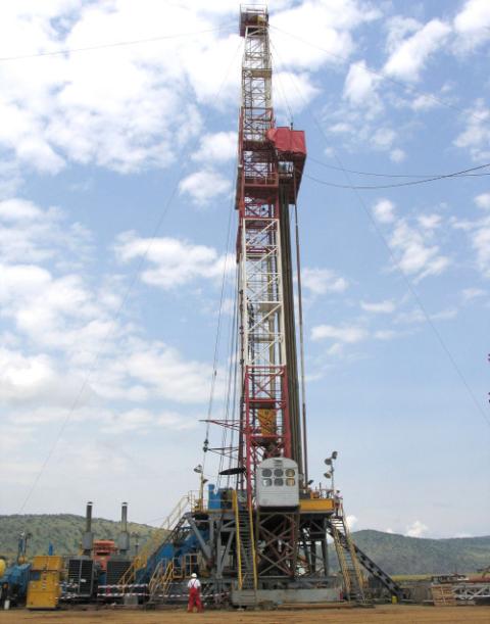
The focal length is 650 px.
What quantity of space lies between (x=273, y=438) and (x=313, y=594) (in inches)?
366

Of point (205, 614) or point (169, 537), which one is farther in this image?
point (169, 537)

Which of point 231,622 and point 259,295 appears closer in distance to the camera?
point 231,622

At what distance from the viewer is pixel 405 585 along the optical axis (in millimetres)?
35719

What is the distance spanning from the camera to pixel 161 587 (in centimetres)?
3231

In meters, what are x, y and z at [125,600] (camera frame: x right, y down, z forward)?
(-5.61, 13.46, 30.48)

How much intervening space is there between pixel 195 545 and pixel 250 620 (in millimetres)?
15656

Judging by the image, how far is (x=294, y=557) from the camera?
34781 millimetres

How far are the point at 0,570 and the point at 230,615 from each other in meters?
13.2

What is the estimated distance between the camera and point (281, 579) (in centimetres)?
3466

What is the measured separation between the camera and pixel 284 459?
3475cm

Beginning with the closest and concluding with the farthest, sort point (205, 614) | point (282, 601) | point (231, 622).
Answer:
point (231, 622) < point (205, 614) < point (282, 601)

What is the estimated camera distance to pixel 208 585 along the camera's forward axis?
32.5 m

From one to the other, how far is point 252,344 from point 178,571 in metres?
13.5

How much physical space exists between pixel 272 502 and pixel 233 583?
4400mm

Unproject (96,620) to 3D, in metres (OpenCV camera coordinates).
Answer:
(-4.80, 9.97, 21.08)

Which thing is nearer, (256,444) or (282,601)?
(282,601)

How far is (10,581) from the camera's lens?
30812mm

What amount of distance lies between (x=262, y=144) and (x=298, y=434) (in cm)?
1933

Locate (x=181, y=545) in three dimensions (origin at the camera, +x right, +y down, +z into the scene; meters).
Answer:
(-3.46, 12.67, 35.34)

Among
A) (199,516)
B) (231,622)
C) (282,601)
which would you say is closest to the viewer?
(231,622)

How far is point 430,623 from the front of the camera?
17.9m

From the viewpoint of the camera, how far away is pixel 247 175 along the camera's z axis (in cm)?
4350
